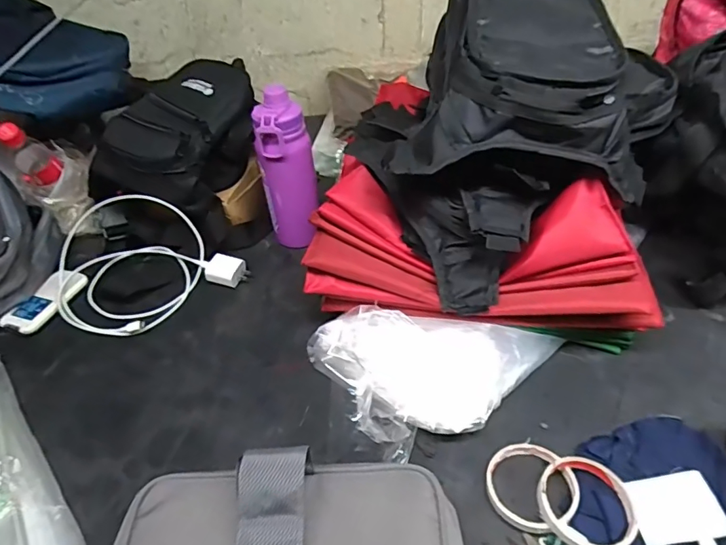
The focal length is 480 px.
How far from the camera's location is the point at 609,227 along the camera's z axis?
52.7 cm

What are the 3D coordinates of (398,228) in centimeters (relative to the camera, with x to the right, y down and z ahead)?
(4.3, -5.5, 59.7)

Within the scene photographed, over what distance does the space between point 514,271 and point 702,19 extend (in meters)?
0.577

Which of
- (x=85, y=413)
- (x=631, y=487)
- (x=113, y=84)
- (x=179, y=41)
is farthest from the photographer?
(x=179, y=41)

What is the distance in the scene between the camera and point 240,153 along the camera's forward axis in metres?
0.772

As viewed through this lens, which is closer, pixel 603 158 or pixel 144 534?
pixel 144 534

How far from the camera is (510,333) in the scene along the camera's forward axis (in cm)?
55.8

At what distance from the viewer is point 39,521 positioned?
454 millimetres

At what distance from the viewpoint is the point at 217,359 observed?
60.4 centimetres

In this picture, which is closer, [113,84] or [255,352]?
[255,352]

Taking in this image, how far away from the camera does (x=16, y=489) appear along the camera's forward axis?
46.7 centimetres

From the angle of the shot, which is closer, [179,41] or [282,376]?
[282,376]

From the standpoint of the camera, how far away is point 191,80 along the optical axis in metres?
0.750

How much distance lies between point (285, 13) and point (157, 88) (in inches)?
15.59

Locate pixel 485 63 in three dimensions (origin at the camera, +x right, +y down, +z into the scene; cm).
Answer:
(12.7, -21.8, 50.4)

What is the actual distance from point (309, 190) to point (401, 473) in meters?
0.435

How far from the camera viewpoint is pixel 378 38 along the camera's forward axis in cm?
104.4

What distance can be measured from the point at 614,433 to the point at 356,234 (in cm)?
35.0

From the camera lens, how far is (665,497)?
0.432 metres

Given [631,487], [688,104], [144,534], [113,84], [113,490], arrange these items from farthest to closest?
[113,84] → [688,104] → [113,490] → [631,487] → [144,534]

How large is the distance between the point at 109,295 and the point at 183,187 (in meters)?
0.187

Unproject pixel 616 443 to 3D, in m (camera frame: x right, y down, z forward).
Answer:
(0.253, 0.170, 0.482)

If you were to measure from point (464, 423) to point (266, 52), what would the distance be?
918 millimetres
